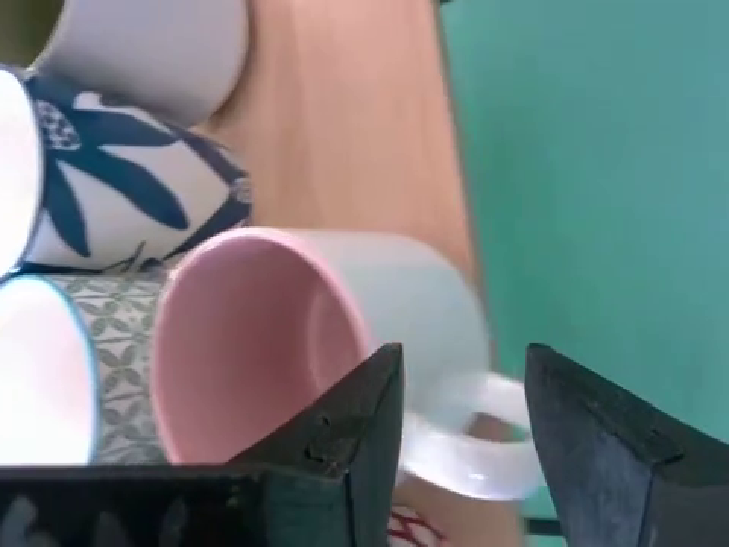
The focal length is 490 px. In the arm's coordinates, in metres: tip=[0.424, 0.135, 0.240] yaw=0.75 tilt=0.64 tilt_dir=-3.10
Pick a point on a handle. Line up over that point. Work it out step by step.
Handle: at (488, 470)
Spot straight below the gripper: (619, 325)
Offset right in the picture ~ -0.003 m
Offset up in the picture ~ -0.029 m
Picture right, in the arm's axes = (cos(yaw), sin(yaw)) = (cos(0.75), sin(0.75)) = (0.732, 0.682)
Picture up, in the arm's axes = (-sin(yaw), cos(yaw)) = (-0.682, 0.732)
Move = offset right * picture right + offset up * picture up = -0.003 * (0.732, 0.682) + (-0.029) * (-0.682, 0.732) = (0.018, -0.023) m
Target = tip + move = (0.424, 0.135) + (0.018, -0.023) = (0.442, 0.112) m
Length of the move = sqrt(0.018**2 + (-0.023)**2) = 0.029 m
Lined up already (within 0.02 m)? 0.029 >= 0.02, so no
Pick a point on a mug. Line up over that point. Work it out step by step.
Mug: at (84, 189)
Spot straight below the gripper: (619, 325)
Offset right in the picture ~ -0.146 m
Offset up in the picture ~ 0.055 m
Picture right, in the arm's axes = (cos(yaw), sin(yaw)) = (cos(0.75), sin(0.75)) = (0.732, 0.682)
Picture up, in the arm's axes = (-sin(yaw), cos(yaw)) = (-0.682, 0.732)
Move = offset right * picture right + offset up * picture up = -0.146 * (0.732, 0.682) + 0.055 * (-0.682, 0.732) = (-0.144, -0.059) m
Target = tip + move = (0.424, 0.135) + (-0.144, -0.059) = (0.280, 0.076) m
Length of the move = sqrt((-0.144)**2 + (-0.059)**2) = 0.156 m
Lined up already (within 0.02 m)? 0.156 >= 0.02, so no
